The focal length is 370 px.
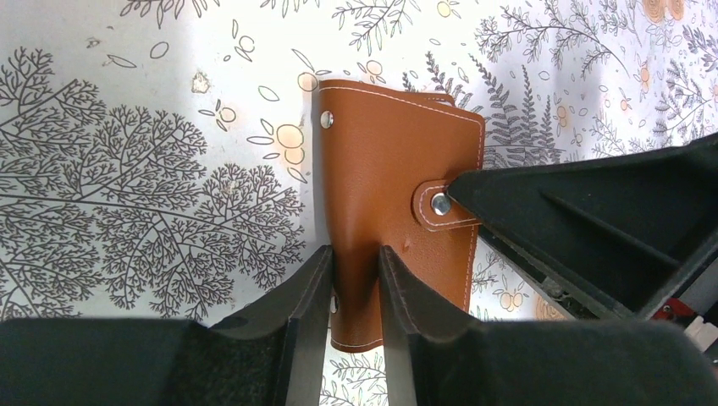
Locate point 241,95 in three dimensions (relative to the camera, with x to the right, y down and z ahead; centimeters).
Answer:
(-4.5, -4.2, 13.6)

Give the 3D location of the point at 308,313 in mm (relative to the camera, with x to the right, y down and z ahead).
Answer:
(-12, 25, 84)

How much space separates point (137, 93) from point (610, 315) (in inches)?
6.66

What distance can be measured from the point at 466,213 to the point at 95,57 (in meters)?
0.151

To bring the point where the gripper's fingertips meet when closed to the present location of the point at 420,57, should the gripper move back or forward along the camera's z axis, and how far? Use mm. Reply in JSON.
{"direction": "forward", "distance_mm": 27}

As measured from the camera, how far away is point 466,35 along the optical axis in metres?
0.191

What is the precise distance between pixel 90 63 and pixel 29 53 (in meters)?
0.014

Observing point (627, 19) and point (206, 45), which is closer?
point (206, 45)

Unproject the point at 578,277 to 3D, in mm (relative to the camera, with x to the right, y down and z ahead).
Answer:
(73, 24, 120)

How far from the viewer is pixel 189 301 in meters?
0.127

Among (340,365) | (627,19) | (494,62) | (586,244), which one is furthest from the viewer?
(627,19)

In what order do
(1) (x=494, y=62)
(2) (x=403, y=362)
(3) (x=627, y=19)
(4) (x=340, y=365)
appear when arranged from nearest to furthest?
(2) (x=403, y=362) < (4) (x=340, y=365) < (1) (x=494, y=62) < (3) (x=627, y=19)

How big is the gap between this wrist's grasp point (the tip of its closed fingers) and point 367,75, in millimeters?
79

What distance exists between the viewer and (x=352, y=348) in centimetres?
14.5

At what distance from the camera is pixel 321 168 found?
147mm

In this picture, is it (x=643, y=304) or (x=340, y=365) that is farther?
(x=340, y=365)

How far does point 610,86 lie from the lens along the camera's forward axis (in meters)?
0.260

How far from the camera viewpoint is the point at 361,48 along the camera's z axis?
0.528 ft

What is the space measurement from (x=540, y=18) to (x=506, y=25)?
33 mm

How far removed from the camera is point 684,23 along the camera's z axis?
31.8cm

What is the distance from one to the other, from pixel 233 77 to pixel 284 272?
0.077 meters

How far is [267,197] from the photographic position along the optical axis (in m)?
0.141

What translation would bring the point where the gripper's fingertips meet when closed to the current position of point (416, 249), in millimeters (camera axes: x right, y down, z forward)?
(26, 0, 8)

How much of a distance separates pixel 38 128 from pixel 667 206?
0.204 meters

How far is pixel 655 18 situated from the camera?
0.964 feet

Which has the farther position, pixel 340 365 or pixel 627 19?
pixel 627 19

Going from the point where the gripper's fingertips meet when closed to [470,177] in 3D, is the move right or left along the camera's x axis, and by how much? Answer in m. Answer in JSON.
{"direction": "right", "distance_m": 0.048}
